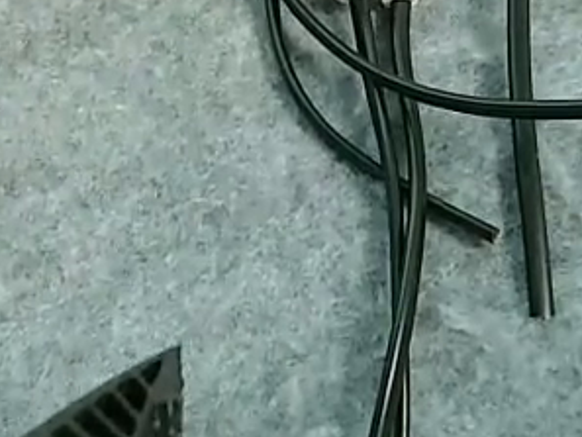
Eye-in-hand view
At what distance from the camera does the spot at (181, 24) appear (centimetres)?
approx. 23.5 cm
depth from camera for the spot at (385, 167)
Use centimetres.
approx. 20.6 cm
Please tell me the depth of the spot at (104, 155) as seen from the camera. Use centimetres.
approx. 22.3 cm
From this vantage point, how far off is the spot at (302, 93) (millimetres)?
approx. 219 mm
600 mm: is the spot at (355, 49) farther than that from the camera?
no
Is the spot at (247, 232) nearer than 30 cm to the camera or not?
yes
